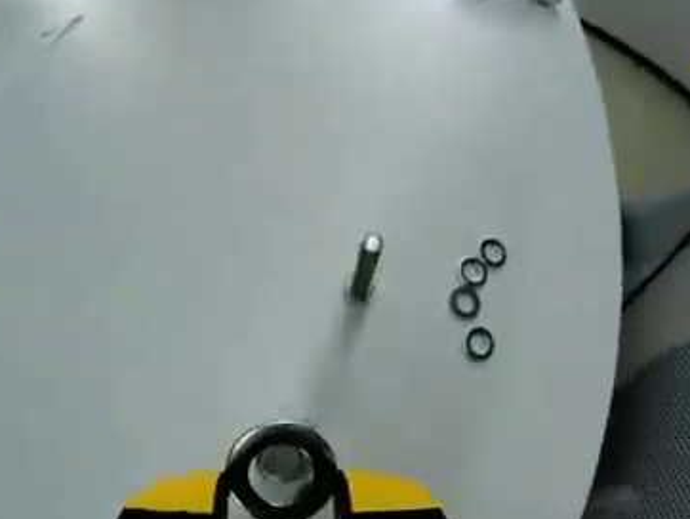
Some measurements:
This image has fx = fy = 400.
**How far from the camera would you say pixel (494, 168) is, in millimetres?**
268 millimetres

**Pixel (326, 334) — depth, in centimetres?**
21.4 centimetres

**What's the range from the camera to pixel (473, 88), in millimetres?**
302 millimetres

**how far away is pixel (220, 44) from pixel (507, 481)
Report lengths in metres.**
0.388 metres

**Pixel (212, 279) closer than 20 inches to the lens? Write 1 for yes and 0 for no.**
1

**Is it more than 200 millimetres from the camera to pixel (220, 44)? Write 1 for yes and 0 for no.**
1

